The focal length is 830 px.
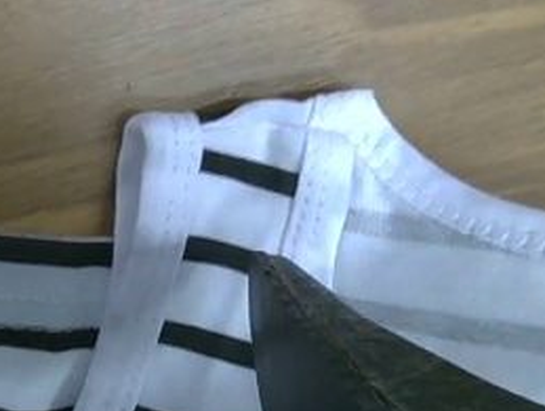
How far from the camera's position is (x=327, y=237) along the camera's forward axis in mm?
175

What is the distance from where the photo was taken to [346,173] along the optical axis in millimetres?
176

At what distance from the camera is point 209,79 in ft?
0.535

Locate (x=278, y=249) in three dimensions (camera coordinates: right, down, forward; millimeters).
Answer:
(1, 9, 173)

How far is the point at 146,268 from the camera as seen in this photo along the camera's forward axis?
6.39 inches

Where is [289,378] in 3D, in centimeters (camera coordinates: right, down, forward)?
(0.2, 2.3, 11.2)

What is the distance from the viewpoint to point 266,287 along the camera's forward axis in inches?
5.09

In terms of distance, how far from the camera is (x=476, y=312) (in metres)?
0.185

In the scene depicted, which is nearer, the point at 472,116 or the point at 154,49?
the point at 154,49

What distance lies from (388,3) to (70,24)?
67 mm

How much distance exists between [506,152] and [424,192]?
2.7 centimetres

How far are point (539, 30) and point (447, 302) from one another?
0.064m

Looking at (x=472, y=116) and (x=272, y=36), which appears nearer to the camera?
(x=272, y=36)

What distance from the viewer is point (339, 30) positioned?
0.173m

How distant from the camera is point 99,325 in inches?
6.42

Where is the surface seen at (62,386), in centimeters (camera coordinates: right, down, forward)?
(-4.3, 3.7, 16.3)

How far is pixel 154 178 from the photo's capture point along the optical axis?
158 mm

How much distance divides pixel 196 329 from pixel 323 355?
0.251 ft

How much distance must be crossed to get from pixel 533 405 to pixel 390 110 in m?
0.105

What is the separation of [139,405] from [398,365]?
0.087 meters
